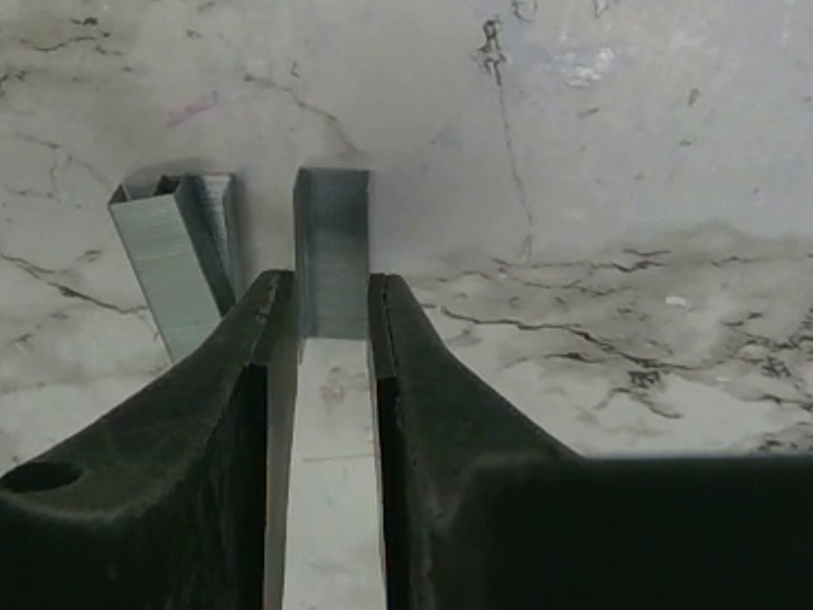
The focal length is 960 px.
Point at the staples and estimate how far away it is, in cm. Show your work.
Pixel: (329, 214)
Edge pixels: (296, 254), (369, 254)
Size in the image = 369 - 296 = 73 px
Physical size ≈ 1.3 cm
Distance from the camera = focal length * physical size / size in the image = 960 * 1.3 / 73 = 17.1 cm
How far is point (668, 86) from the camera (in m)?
0.150
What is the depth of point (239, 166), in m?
0.162
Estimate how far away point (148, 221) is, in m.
0.160
